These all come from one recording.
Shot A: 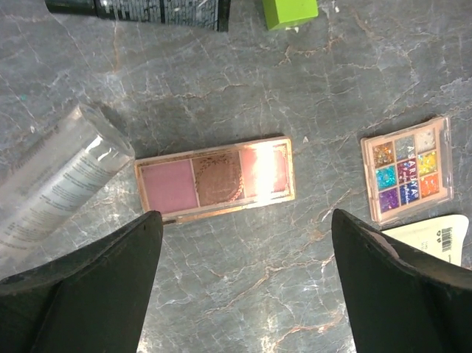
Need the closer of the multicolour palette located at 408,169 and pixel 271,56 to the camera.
Pixel 271,56.
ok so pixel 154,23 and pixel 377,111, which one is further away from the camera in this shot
Pixel 377,111.
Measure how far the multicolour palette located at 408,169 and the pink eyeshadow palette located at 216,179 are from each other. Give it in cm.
15.2 cm.
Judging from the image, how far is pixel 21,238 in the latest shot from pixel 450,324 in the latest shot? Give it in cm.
19.5 cm.
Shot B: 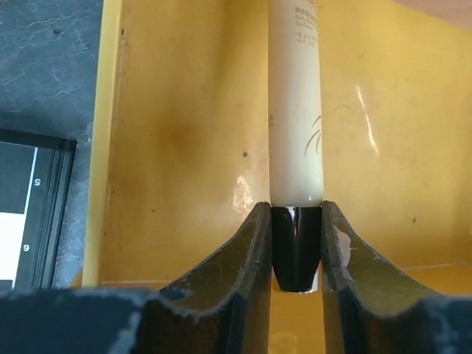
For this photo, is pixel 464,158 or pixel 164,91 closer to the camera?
Pixel 164,91.
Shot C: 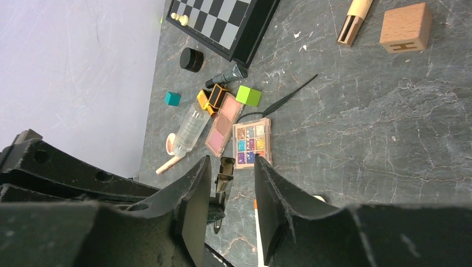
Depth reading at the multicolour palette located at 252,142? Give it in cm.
35.8 cm.
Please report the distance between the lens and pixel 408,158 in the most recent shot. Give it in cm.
21.6 cm.
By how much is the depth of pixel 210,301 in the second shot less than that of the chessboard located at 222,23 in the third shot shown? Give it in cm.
32.8 cm.
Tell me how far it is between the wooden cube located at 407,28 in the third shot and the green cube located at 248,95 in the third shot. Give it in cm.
20.0 cm.
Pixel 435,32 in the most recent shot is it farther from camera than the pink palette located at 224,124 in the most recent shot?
Nope.
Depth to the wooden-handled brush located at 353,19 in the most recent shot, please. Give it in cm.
25.5 cm.
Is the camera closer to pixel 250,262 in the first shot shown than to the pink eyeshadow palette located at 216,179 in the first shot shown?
Nope.
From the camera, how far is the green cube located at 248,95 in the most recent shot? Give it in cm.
35.3 cm.
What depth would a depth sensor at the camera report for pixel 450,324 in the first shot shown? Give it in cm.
5.9 cm.
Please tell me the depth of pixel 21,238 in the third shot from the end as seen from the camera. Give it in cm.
17.5 cm.
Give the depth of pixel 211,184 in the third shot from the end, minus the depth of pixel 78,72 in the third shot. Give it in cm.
-44.1 cm.
